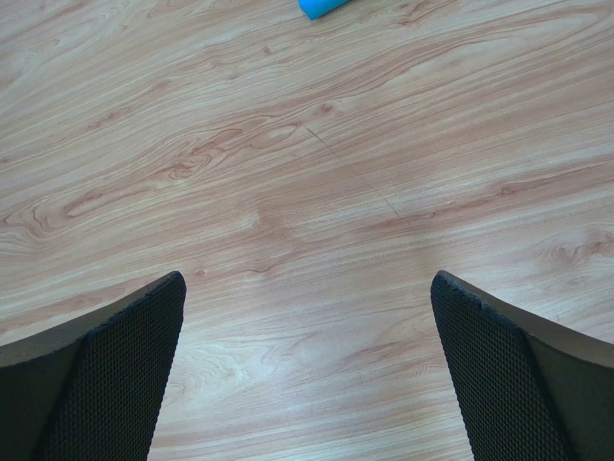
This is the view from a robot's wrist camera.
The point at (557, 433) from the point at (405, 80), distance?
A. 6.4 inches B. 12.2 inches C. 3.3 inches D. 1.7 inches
B
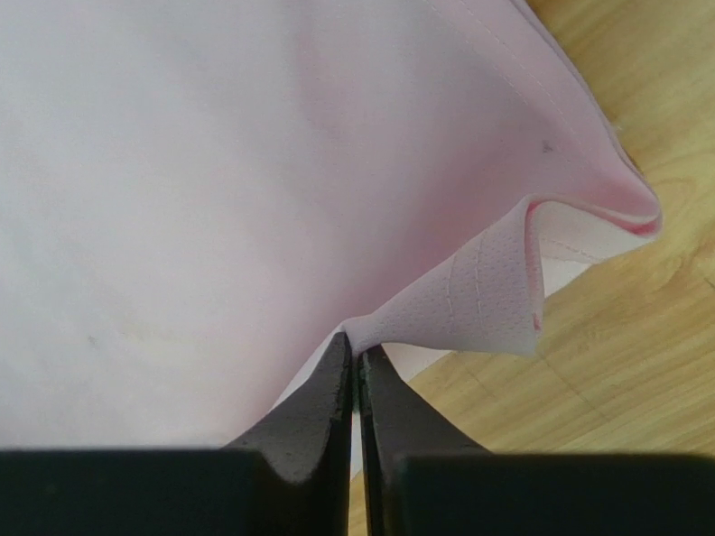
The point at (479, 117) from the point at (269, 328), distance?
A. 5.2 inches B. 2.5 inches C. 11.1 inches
A
